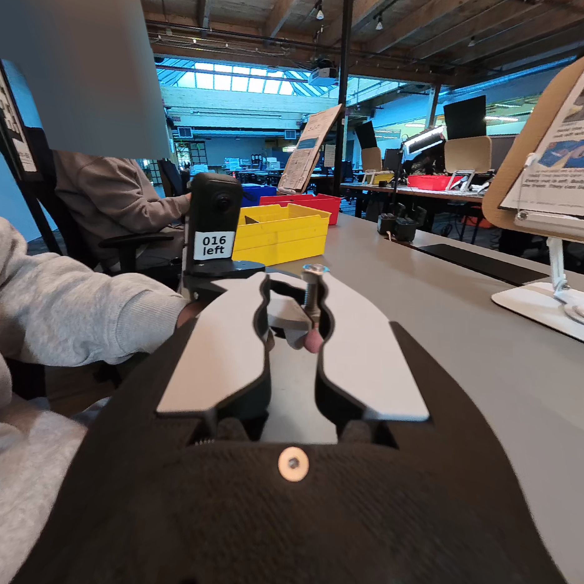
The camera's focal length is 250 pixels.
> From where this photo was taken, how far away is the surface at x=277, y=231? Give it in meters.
0.534 m from the camera.
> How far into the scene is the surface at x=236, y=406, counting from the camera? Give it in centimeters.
Around 6.7 cm.
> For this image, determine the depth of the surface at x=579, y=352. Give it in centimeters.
29.8 cm or so.
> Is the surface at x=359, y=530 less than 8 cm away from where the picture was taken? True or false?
true
